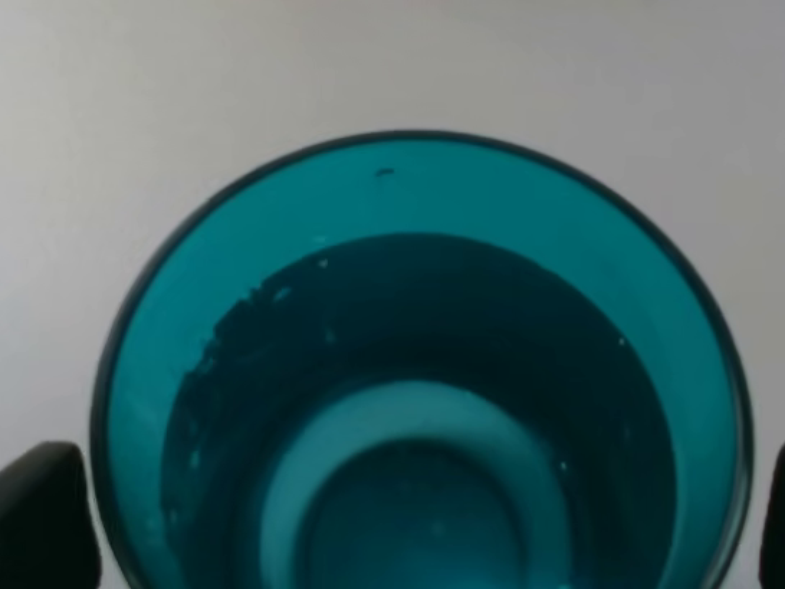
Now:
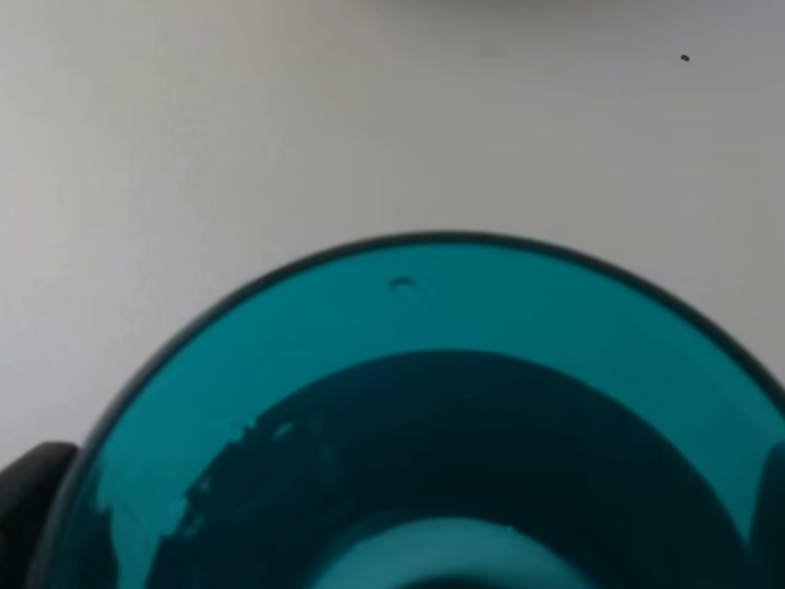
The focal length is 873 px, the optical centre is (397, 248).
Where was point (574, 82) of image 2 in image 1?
[543, 6]
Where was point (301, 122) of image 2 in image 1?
[284, 33]
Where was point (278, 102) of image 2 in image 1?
[263, 12]
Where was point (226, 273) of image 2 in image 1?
[213, 172]
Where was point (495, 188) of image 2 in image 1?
[465, 104]
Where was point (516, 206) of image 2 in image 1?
[484, 121]
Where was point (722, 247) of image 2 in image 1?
[667, 166]
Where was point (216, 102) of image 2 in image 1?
[203, 9]
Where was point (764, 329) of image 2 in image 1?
[697, 240]
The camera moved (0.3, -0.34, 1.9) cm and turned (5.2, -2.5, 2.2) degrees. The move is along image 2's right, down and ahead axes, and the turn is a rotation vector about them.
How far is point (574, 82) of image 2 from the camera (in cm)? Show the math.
In image 1: (543, 6)
Lens distortion: small
Corrected for the turn = (543, 6) rotated by (-5.2, 2.5, -2.2) degrees = (571, 82)
Parallax in x = 571 − 574 = -3 px, too small to triangulate
Depth by eye ≈ 23.9 cm
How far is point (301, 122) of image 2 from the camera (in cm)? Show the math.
In image 1: (284, 33)
Lens distortion: small
Corrected for the turn = (284, 33) rotated by (-5.2, 2.5, -2.2) degrees = (318, 120)
Parallax in x = 318 − 301 = 17 px
Pixels from centre = 318 − 397 = -79 px
Depth = (focal length × move right − pixels from centre × move ahead) / parallax = (873 × 0.3 − (-79) × 1.9) / 17 = (261.9 − (-150.1)) / 17 = 412 / 17 = 24.2 cm
